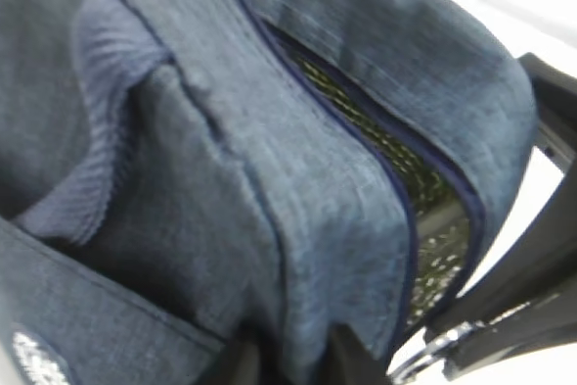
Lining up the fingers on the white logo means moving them 3.2 inches left and 1.2 inches down.
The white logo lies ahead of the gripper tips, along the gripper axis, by 1.3 inches.
